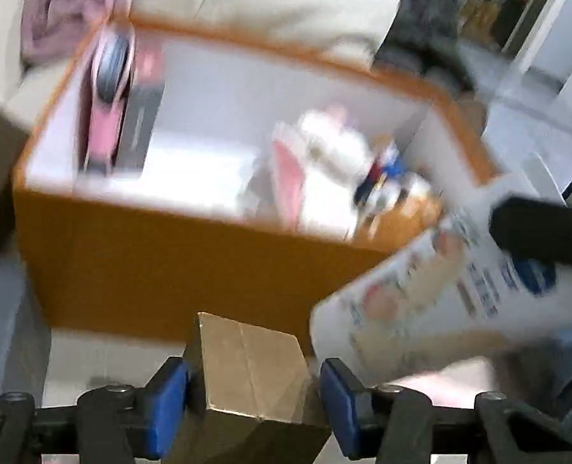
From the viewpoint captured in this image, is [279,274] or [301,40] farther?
[301,40]

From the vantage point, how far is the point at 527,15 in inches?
97.09

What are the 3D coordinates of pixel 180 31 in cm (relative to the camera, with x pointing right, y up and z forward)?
(-8.1, 15.9, 34.2)

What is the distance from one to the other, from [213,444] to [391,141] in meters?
0.36

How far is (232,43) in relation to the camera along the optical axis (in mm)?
355

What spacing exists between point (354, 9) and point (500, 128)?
4.977 feet

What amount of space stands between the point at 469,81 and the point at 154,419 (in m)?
0.80

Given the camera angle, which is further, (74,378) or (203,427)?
(74,378)

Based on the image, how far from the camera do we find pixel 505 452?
6.9 centimetres

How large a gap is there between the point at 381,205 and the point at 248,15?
1.016ft

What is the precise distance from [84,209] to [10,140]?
19.4cm

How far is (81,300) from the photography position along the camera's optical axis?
237 millimetres

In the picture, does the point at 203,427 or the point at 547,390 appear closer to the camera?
the point at 203,427

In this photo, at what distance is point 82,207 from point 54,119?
0.08 meters

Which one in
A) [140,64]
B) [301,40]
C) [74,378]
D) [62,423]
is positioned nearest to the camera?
[62,423]

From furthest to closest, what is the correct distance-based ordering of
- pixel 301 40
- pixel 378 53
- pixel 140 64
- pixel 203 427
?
pixel 378 53, pixel 301 40, pixel 140 64, pixel 203 427

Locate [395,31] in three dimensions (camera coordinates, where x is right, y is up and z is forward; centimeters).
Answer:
(17.7, 32.0, 69.1)

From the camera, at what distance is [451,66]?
2.375 ft

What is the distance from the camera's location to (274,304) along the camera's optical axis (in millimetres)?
252

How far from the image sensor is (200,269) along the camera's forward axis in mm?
226

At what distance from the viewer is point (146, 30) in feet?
1.10

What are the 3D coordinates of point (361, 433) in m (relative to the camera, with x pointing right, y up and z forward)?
(0.017, -0.043, 0.094)

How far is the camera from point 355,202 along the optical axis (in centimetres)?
38.7
